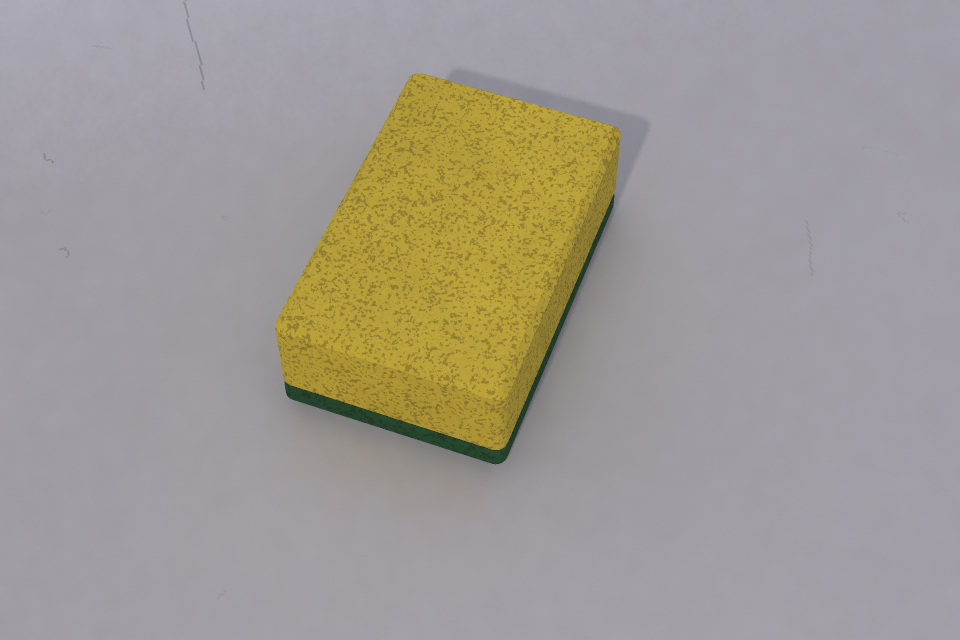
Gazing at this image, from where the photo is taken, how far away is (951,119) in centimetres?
51.2

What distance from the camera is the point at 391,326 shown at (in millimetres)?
426

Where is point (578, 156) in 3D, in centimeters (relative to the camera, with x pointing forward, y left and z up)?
(45.9, -2.7, 4.4)

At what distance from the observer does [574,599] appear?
0.418m

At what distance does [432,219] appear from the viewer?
44.6 centimetres

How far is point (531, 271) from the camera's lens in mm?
436

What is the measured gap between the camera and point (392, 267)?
437mm

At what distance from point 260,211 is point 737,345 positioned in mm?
142

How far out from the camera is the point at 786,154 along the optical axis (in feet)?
1.653

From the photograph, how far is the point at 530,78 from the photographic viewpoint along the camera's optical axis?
52.2 centimetres

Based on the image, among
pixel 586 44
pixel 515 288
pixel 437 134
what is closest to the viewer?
pixel 515 288

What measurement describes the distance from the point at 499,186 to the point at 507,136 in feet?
0.059

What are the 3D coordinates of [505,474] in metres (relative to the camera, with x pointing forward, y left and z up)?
(0.439, -0.007, -0.040)

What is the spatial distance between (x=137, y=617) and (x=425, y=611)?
0.070m

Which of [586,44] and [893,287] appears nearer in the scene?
[893,287]

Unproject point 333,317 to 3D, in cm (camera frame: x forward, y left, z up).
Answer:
(42.7, 3.7, 0.1)

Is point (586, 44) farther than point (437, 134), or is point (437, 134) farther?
point (586, 44)

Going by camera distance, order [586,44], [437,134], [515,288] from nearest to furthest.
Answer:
1. [515,288]
2. [437,134]
3. [586,44]

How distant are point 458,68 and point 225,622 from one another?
195mm

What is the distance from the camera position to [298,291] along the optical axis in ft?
1.418

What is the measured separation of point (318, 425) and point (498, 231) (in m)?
0.070

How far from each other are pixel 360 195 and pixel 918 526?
0.550 ft
